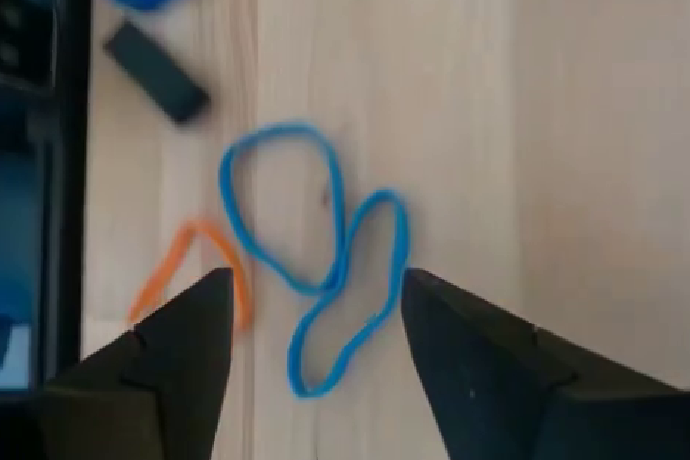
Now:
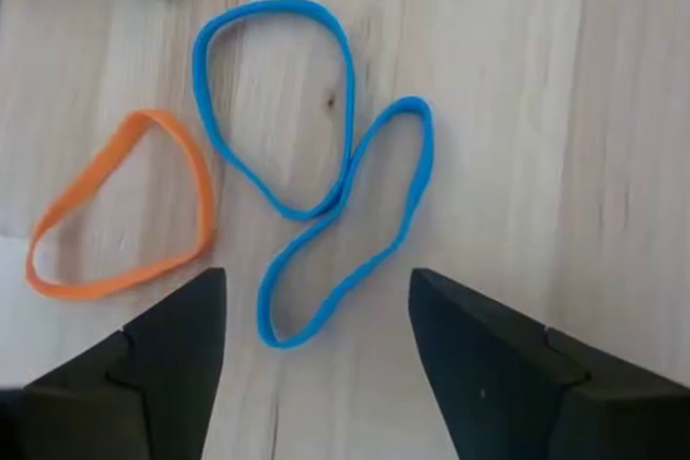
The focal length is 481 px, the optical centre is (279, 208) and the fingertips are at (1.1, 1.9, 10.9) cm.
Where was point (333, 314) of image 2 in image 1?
[348, 366]
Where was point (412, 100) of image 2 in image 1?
[385, 191]
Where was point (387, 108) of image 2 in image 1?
[367, 198]
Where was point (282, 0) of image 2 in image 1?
[280, 124]
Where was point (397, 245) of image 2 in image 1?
[389, 307]
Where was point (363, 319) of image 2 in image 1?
[373, 371]
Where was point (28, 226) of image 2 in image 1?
[126, 312]
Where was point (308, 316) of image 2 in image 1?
[328, 368]
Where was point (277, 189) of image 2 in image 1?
[293, 272]
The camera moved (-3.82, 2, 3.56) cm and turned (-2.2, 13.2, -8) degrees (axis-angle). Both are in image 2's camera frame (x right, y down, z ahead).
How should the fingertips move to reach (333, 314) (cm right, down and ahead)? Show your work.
Match in image 1: (348, 366)
Lens distortion: small
Corrected for the turn = (348, 366) rotated by (2.2, -13.2, 8) degrees = (216, 346)
Disparity in x = 216 - 333 = -117 px
Pixels from centre = 216 - 279 = -63 px
Depth = (focal length * move right - pixels from centre * move ahead) / disparity = (481 * (-3.82) - (-63) * 3.56) / (-117) = (-1837.42 - (-224.28)) / (-117) = -1613.14 / (-117) = 13.8 cm
Right of the camera = (x - centre x) * depth / focal length = (333 - 279) * 13.8 / 481 = 1.5 cm
Down from the camera = (y - centre y) * depth / focal length = (314 - 208) * 13.8 / 481 = 3.0 cm
From the fingertips = (right, down, depth) - fingertips = (1.5, 3.0, 13.8) - (1.1, 1.9, 10.9) = (0.4, 1.1, 2.9) cm
Is that point where the fingertips would close? no
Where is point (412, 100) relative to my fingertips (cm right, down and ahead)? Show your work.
Match in image 1: (385, 191)
Lens distortion: small
Corrected for the turn = (385, 191) rotated by (2.2, -13.2, 8) degrees = (276, 180)
Disparity in x = 276 - 412 = -136 px
Pixels from centre = 276 - 279 = -3 px
Depth = (focal length * move right - pixels from centre * move ahead) / disparity = (481 * (-3.82) - (-3) * 3.56) / (-136) = (-1837.42 - (-10.68)) / (-136) = -1826.74 / (-136) = 13.4 cm
Right of the camera = (x - centre x) * depth / focal length = (412 - 279) * 13.4 / 481 = 3.7 cm
Down from the camera = (y - centre y) * depth / focal length = (100 - 208) * 13.4 / 481 = -3.0 cm
From the fingertips = (right, down, depth) - fingertips = (3.7, -3.0, 13.4) - (1.1, 1.9, 10.9) = (2.6, -4.9, 2.5) cm
Is that point where the fingertips would close? no
